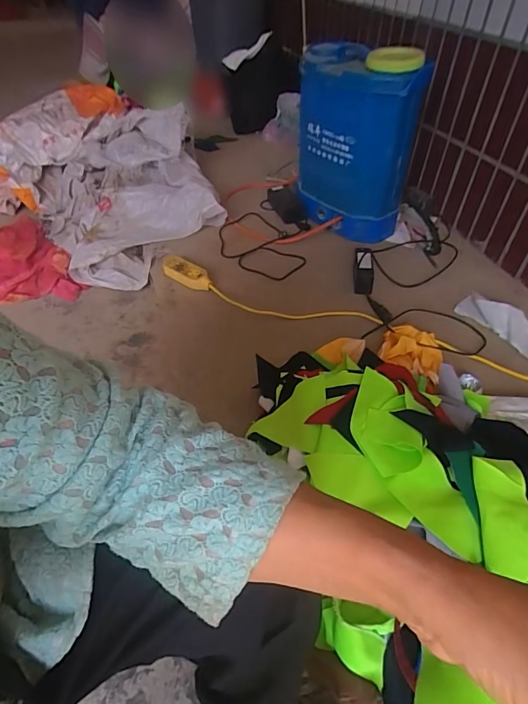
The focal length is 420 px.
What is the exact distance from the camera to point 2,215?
58.97 inches

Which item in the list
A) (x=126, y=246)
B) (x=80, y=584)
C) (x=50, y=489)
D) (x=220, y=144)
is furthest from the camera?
(x=220, y=144)

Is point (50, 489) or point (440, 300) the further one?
point (440, 300)

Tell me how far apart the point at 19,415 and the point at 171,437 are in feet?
0.276

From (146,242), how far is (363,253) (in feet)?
2.078

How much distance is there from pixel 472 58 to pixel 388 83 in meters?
0.282

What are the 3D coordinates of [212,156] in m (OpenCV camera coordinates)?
(-0.191, -0.731, 1.555)

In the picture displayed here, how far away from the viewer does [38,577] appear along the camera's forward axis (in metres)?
0.293

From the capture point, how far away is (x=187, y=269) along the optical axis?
110.8cm

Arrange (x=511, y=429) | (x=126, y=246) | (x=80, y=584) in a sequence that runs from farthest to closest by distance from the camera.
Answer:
(x=126, y=246) > (x=511, y=429) > (x=80, y=584)

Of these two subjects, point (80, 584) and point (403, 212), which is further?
point (403, 212)

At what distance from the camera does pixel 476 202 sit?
112.6 centimetres

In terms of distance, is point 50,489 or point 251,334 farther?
point 251,334

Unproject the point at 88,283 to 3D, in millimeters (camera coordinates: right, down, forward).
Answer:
(-524, -203, 1241)

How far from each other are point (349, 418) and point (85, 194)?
1.237 metres

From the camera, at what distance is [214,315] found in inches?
41.36

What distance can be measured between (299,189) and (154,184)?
457 mm

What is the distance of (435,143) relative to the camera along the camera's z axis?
1140 millimetres

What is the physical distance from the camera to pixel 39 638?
0.280m

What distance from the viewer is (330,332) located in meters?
1.003

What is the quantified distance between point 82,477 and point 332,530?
0.469 ft

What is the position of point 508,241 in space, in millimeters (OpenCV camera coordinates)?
(632, -285, 1074)

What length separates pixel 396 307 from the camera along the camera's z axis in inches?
41.18
